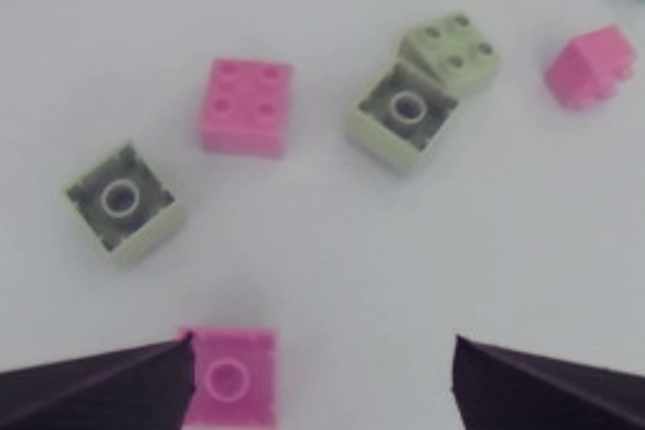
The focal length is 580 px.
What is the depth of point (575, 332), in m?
0.207
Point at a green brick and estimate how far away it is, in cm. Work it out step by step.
Position in the image: (446, 46)
Opposite edges: (419, 26), (491, 78)
Apparent span = sqrt((491 - 419)**2 + (78 - 26)**2) = 89 px
True span ~ 3.6 cm
Depth = focal length * true span / apparent span = 580 * 3.6 / 89 = 23.5 cm
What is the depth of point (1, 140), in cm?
21.2
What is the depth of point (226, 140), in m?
0.210
